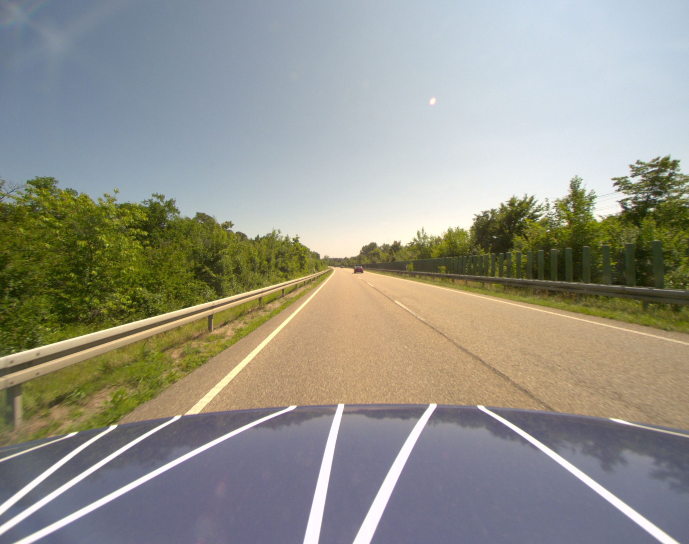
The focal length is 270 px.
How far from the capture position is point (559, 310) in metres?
8.52

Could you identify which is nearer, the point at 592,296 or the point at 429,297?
the point at 592,296

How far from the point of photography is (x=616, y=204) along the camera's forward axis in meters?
15.4

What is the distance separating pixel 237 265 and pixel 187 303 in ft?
16.0

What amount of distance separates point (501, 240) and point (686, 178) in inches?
456

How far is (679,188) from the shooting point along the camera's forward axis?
14381 millimetres

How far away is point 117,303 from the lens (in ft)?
30.9

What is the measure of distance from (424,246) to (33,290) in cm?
3342

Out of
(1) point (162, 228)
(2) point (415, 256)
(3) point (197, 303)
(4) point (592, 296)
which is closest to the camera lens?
(4) point (592, 296)

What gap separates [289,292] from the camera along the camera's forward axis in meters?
18.0

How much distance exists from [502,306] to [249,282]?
48.7 ft

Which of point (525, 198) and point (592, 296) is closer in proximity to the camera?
point (592, 296)

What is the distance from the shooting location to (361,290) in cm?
1755

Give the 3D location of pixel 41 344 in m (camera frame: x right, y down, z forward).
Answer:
(-6.90, 1.65, 6.12)

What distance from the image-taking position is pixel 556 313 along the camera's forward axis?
27.5ft

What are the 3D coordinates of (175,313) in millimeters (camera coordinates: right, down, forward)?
(-6391, 1559, 10236)

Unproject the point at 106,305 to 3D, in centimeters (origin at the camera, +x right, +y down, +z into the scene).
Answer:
(-840, 118, 951)

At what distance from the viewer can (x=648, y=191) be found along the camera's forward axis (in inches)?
599

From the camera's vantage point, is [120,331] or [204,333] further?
[120,331]

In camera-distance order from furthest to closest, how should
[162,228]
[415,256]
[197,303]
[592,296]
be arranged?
[162,228]
[415,256]
[197,303]
[592,296]

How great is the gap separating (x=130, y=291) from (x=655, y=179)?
1031 inches

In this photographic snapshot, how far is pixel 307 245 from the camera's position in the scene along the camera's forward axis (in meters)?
43.6

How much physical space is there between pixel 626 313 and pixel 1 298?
1439 cm
